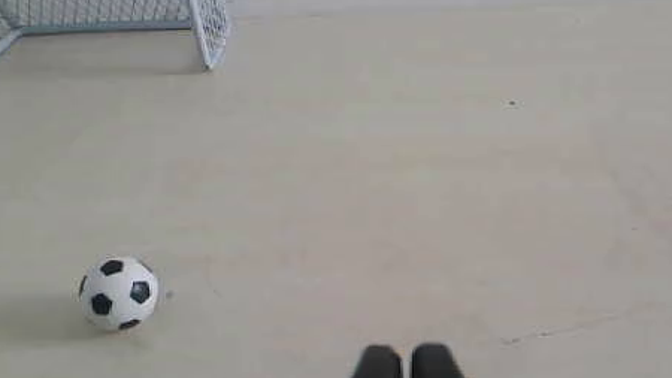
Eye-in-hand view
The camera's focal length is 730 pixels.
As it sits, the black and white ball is 3 centimeters tall.
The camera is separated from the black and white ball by 34 centimeters.
